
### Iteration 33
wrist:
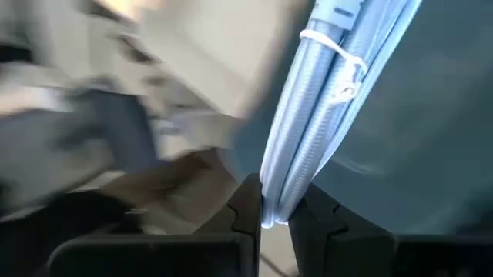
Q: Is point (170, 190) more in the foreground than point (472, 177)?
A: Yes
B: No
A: B: No

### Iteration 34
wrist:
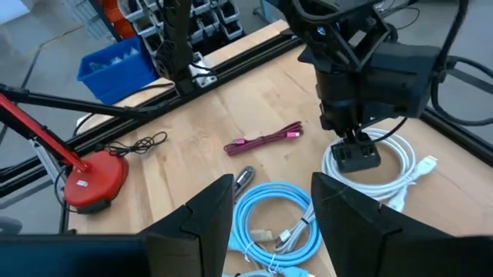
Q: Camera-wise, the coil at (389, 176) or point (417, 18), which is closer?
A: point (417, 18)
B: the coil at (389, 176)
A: B: the coil at (389, 176)
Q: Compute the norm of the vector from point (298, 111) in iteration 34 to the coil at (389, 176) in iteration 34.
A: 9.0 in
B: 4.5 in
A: A: 9.0 in
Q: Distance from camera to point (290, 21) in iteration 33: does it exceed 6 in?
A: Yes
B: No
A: A: Yes
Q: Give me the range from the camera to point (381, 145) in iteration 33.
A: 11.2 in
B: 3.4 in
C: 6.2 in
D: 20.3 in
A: A: 11.2 in
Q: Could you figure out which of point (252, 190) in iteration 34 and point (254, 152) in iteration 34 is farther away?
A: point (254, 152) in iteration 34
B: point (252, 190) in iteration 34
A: A: point (254, 152) in iteration 34
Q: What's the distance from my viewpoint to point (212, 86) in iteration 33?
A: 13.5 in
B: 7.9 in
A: A: 13.5 in
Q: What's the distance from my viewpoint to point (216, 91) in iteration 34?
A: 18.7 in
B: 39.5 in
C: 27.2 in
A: C: 27.2 in
